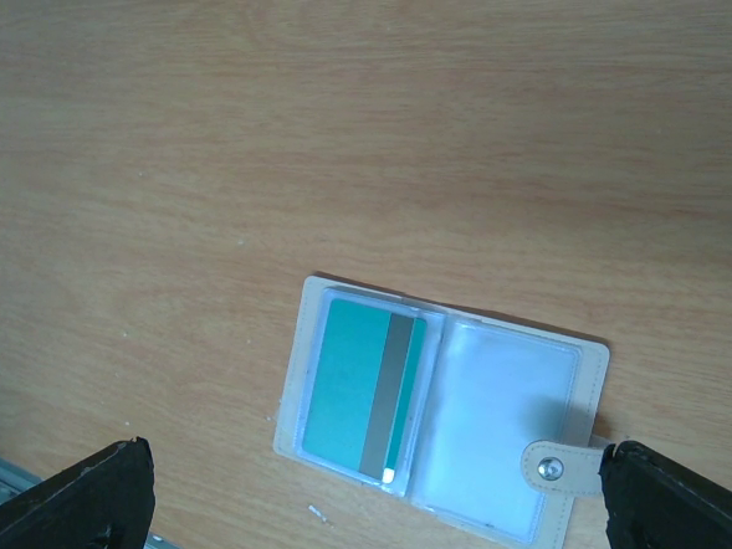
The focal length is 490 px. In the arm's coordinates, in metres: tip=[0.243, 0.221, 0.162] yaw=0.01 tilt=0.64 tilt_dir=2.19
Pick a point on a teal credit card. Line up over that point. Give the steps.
Teal credit card: at (372, 344)
Spot straight below the gripper: (499, 382)
Offset right in the picture: about -0.063 m
Offset up in the picture: about 0.017 m
Picture right, in the arm's axes = (cos(yaw), sin(yaw)) = (cos(0.01), sin(0.01)) = (1.000, 0.010)
Picture up, in the arm's axes = (-sin(yaw), cos(yaw)) = (-0.010, 1.000)
Move = offset right * picture right + offset up * picture up = -0.063 * (1.000, 0.010) + 0.017 * (-0.010, 1.000) = (-0.063, 0.016) m
Target = tip + move = (0.243, 0.221) + (-0.063, 0.016) = (0.180, 0.237) m
Length of the move = sqrt((-0.063)^2 + 0.016^2) = 0.065 m
Lined up to begin with (within 0.02 m)? 0.065 >= 0.02, so no
